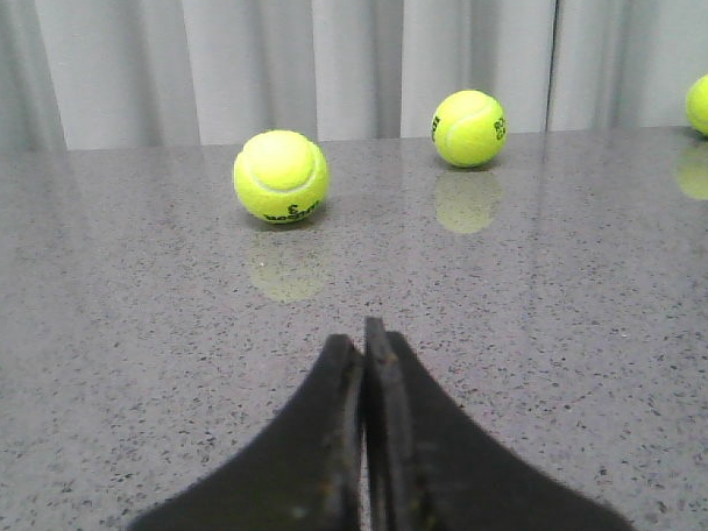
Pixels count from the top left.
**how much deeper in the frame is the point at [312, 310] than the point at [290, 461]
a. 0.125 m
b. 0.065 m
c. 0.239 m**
c

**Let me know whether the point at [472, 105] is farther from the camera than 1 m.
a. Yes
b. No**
b

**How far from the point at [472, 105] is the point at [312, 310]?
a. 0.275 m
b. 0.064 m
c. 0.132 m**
a

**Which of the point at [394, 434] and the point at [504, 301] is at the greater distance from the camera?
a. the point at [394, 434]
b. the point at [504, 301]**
b

